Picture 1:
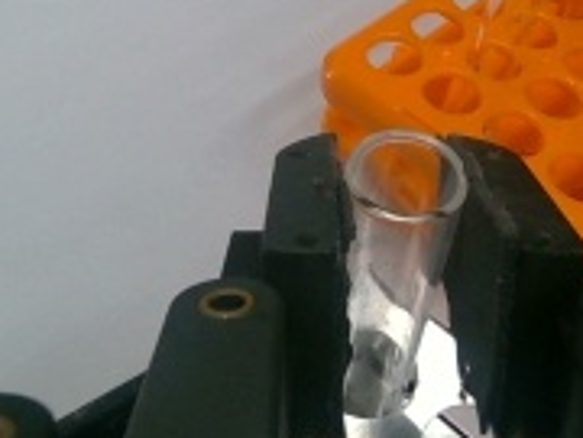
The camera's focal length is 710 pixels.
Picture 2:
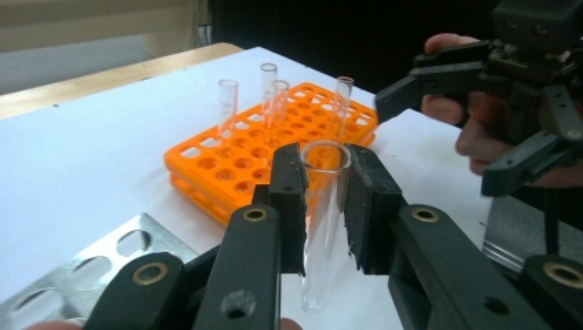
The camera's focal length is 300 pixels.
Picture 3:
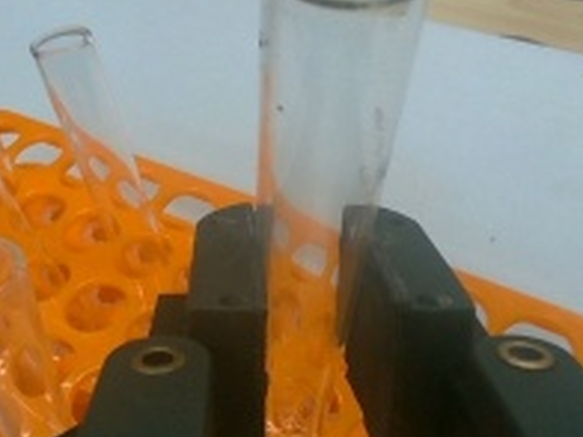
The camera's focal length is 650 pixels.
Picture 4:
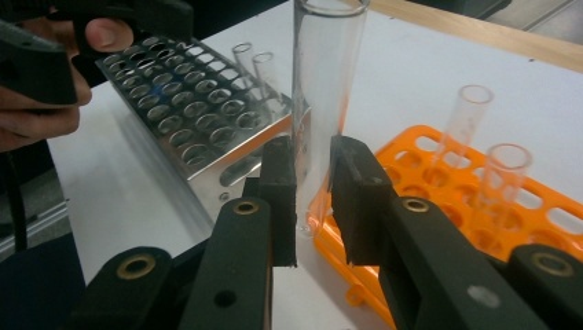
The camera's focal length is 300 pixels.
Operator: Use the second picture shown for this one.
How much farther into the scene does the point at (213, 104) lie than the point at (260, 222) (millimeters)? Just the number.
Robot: 361
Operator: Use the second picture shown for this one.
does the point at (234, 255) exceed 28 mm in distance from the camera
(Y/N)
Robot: Y
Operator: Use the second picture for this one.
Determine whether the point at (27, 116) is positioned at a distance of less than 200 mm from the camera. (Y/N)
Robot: N
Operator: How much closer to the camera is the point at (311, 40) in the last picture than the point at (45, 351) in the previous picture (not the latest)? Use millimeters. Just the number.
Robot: 51
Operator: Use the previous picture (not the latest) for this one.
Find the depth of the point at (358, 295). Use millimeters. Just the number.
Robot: 91
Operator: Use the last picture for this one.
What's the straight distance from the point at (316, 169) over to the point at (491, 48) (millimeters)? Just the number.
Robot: 398
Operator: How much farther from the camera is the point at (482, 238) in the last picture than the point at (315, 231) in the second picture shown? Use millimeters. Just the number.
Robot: 69
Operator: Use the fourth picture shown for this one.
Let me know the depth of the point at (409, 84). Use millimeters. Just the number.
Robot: 344
